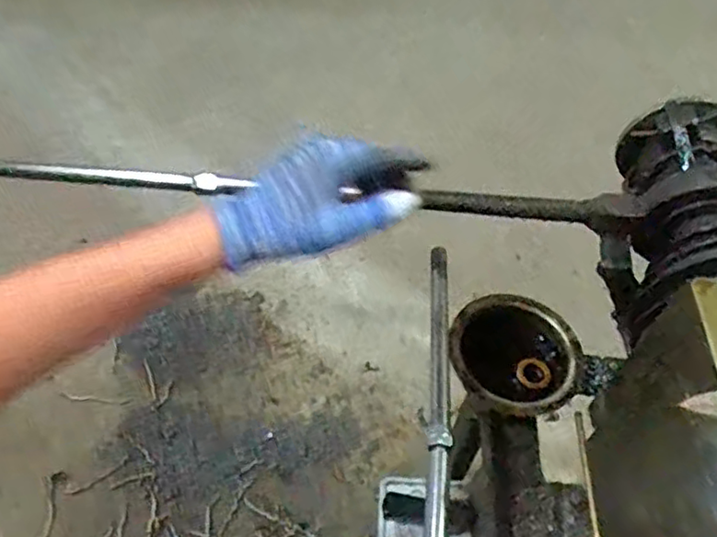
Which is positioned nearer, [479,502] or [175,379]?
[479,502]

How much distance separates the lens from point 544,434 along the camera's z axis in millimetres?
627

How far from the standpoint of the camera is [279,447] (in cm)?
139.2

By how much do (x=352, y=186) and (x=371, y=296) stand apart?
1169 mm

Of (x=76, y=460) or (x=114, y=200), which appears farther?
(x=76, y=460)

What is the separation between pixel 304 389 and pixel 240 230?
1.109m

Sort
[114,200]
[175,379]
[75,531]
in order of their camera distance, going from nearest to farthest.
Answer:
[114,200] → [75,531] → [175,379]

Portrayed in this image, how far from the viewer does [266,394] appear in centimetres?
145.8

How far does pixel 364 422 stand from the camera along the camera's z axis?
144.6 centimetres

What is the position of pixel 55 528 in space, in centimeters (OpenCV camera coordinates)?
(-58.4, 50.1, 125.0)

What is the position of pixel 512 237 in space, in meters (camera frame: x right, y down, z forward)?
(0.394, -0.079, 1.658)

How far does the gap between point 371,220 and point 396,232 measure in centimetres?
109.9

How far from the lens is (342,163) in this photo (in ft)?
1.319

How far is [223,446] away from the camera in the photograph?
4.445 feet

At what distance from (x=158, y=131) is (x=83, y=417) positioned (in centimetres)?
110.6

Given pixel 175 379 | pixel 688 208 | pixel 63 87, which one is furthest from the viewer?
pixel 175 379

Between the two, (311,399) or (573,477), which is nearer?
(573,477)

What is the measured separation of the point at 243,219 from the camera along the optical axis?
0.402 m

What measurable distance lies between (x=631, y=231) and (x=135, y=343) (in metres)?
1.155

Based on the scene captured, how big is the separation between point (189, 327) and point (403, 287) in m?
0.515

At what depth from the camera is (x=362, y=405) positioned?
1461 mm

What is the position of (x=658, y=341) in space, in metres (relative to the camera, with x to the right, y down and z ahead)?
(0.206, 0.050, 0.445)

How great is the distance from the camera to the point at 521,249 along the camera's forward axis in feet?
5.542
